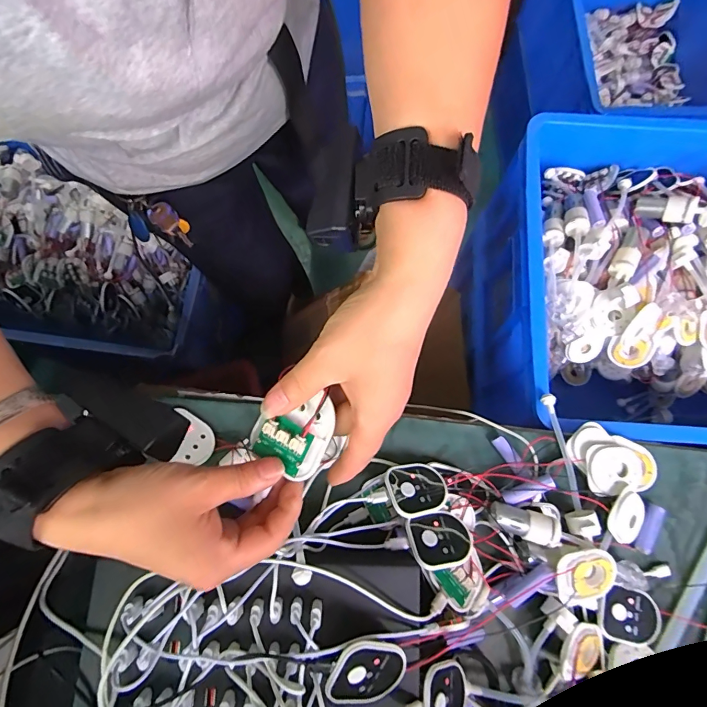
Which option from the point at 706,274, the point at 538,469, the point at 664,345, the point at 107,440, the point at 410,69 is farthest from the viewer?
the point at 664,345

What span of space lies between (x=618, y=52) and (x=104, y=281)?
1396 mm

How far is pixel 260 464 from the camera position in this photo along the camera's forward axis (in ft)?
0.790

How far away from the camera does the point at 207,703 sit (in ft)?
0.991

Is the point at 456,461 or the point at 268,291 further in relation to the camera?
the point at 268,291

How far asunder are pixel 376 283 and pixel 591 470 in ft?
1.103

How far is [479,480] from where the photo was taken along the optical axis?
414 mm

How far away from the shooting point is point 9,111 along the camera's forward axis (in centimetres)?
17.4

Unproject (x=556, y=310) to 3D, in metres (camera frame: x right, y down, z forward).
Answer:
(0.241, -0.051, 0.487)

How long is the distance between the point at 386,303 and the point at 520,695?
389 millimetres

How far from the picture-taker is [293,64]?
13.98 inches

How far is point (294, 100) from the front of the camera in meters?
0.383

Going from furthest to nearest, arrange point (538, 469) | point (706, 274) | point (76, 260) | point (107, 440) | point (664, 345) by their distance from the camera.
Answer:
1. point (76, 260)
2. point (664, 345)
3. point (706, 274)
4. point (538, 469)
5. point (107, 440)

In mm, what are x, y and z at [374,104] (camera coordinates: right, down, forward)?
(12, -145, 237)

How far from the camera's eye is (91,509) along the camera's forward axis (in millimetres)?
200

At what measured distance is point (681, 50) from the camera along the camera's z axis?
1084 millimetres

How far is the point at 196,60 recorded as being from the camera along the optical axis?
0.639ft

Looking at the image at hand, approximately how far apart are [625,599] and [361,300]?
408mm

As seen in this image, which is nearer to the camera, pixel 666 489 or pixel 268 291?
pixel 666 489

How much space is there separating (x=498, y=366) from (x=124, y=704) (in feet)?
1.856

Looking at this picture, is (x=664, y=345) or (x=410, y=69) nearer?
(x=410, y=69)

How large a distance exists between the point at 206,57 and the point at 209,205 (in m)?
0.338

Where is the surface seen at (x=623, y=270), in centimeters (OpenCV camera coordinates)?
(32.5, -10.0, 49.2)
